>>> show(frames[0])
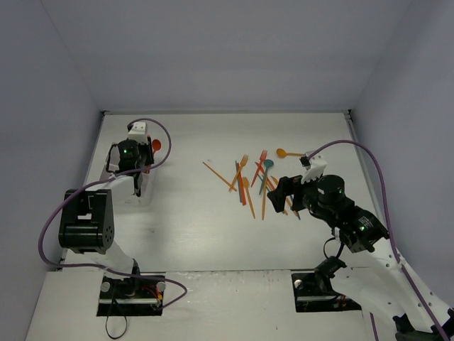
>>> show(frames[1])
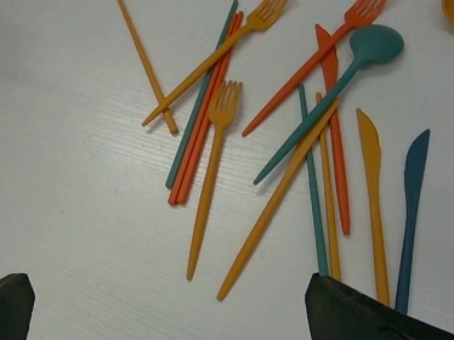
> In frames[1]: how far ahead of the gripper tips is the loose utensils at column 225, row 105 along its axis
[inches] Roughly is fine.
10
